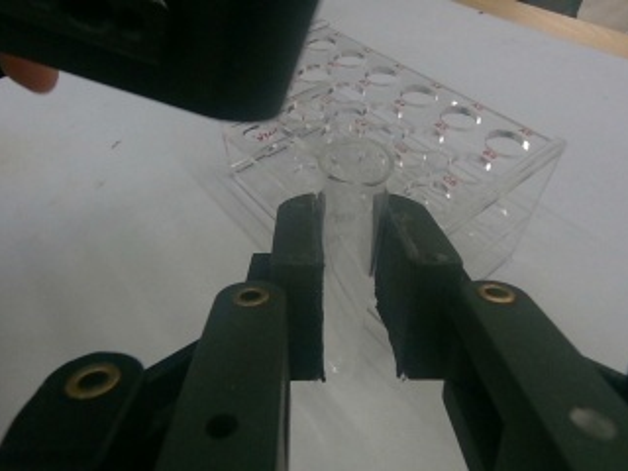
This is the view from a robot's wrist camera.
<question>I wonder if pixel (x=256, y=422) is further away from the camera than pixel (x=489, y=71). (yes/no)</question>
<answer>no</answer>
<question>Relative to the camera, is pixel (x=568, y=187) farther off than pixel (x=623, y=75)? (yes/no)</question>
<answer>no</answer>
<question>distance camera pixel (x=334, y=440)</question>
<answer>I'd estimate 16.5 centimetres.</answer>
